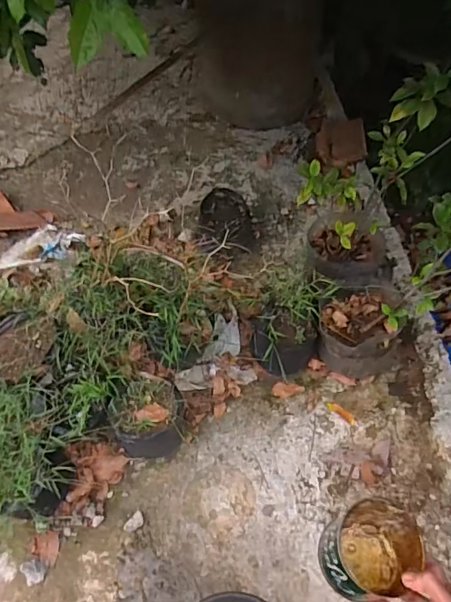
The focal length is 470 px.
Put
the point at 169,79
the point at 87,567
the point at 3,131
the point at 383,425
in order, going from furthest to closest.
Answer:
the point at 169,79 > the point at 3,131 > the point at 383,425 > the point at 87,567

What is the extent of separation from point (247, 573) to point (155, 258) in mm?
1001

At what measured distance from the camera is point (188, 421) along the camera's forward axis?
138.8 cm

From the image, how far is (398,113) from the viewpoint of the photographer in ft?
3.790

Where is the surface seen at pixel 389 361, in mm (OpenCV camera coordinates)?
(520, 190, 1476)

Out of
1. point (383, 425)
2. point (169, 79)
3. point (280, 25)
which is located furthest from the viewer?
point (169, 79)

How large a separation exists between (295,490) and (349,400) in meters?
0.322

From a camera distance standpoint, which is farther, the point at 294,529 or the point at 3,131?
the point at 3,131

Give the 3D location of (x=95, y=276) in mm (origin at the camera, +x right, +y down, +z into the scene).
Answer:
(-348, -67, 1250)

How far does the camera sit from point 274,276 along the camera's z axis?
1.633 meters

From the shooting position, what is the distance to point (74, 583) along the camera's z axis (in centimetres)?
116.8

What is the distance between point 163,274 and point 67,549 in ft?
2.809

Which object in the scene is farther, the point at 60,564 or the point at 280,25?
the point at 280,25

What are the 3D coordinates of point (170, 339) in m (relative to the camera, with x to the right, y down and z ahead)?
(-0.152, 0.107, 1.292)

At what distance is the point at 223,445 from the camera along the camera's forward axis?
1.351 meters

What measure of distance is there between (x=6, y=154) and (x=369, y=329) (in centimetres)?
178.8

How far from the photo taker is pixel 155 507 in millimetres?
1268

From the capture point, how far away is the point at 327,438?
1343 mm

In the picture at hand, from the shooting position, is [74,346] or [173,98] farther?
[173,98]

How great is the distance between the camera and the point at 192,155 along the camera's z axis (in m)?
2.103

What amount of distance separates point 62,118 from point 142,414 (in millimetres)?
1683

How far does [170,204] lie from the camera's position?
6.289 ft

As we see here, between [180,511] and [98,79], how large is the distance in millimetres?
2201
